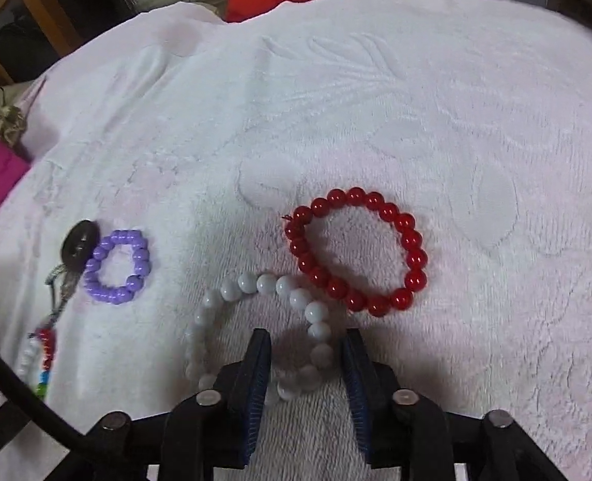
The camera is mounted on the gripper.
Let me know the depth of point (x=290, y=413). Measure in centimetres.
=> Roughly 11.3 cm.
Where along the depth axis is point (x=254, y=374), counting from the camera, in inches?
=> Around 3.6 in.
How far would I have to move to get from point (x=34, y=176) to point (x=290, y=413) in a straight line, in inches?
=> About 18.5 in apart.
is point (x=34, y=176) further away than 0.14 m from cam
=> Yes.
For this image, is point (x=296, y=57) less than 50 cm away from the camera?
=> Yes.
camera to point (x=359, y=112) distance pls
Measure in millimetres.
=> Roughly 190 mm from the viewpoint.
